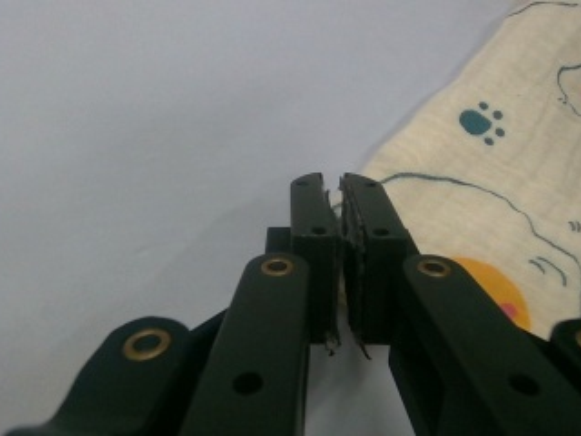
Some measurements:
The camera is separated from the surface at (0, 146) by 0.117 m.
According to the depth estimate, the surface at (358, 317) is 0.085 m from the camera.
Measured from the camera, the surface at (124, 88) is 0.133 m away.
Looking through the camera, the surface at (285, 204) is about 0.119 m away.
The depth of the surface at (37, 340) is 0.094 m.
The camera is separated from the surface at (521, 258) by 0.117 m.
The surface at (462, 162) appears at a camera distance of 0.133 m.
